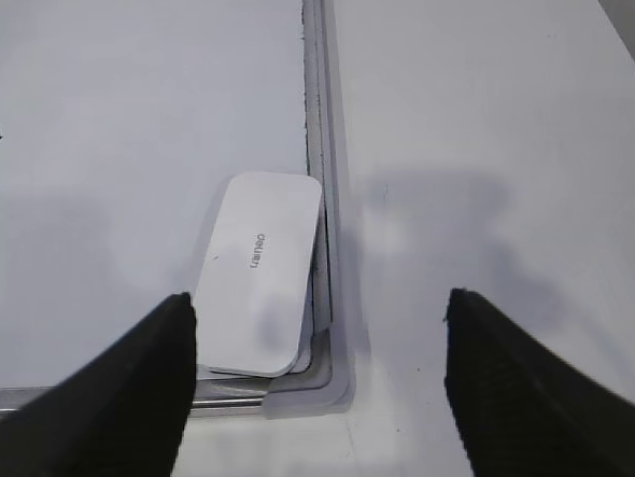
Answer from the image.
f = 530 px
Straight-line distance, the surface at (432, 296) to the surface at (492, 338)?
9.4 inches
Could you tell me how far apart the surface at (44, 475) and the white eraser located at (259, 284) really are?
approx 9.0 inches
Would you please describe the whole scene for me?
A white, rounded rectangular object with dark lettering lies in the corner of a framed white board, beside the board's grey edge. The board rests on a pale, slightly reflective surface. Two dark, blurry gripper fingers reach in from the bottom of the picture.
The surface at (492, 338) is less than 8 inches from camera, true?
Yes
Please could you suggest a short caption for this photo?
White eraser on a whiteboard's corner
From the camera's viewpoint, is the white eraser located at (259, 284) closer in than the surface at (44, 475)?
No
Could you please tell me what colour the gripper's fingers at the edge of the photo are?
Black
